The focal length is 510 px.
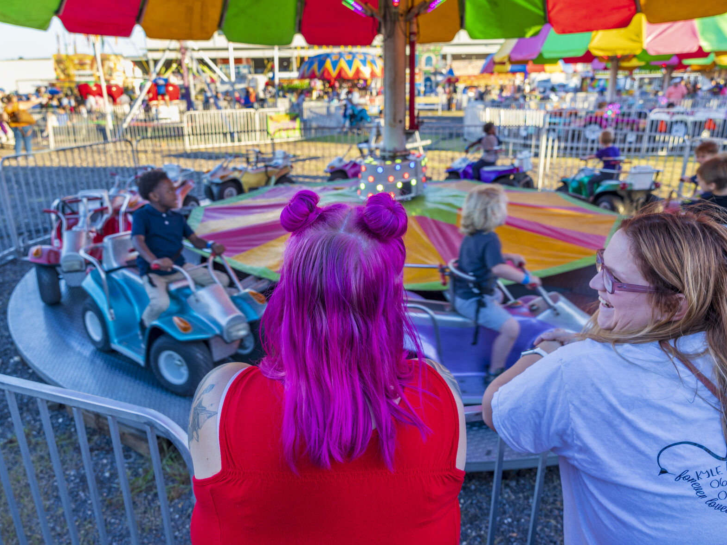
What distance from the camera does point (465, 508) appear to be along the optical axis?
2743 mm

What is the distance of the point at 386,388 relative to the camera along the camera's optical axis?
0.95 metres

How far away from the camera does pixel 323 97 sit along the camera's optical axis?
31.1m

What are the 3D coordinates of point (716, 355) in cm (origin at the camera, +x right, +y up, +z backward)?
(69, -16, -102)

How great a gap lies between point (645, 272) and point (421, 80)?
41027 millimetres

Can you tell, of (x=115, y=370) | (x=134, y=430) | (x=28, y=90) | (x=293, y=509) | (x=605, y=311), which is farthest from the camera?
(x=28, y=90)

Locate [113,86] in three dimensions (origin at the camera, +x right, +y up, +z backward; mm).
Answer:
(-12166, 9040, -24795)

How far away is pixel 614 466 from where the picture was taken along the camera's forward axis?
3.42 feet

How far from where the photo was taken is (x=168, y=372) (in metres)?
3.46

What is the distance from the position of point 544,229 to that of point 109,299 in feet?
12.5

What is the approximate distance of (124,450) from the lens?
322cm

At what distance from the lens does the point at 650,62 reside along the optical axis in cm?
1716

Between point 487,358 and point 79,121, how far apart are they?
1915cm

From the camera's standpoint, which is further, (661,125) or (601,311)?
(661,125)

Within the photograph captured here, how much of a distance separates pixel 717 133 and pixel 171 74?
31.3 m

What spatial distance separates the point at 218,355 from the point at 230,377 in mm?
2509

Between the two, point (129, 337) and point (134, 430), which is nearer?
point (134, 430)

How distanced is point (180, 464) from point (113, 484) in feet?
1.20

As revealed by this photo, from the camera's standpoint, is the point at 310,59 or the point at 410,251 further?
the point at 310,59

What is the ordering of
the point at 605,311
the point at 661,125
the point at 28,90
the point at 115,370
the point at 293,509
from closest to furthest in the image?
the point at 293,509 → the point at 605,311 → the point at 115,370 → the point at 661,125 → the point at 28,90

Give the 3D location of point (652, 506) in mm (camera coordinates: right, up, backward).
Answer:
(563, -458, -1017)

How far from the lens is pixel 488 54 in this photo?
50.7 m

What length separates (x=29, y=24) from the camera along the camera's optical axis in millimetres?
3187
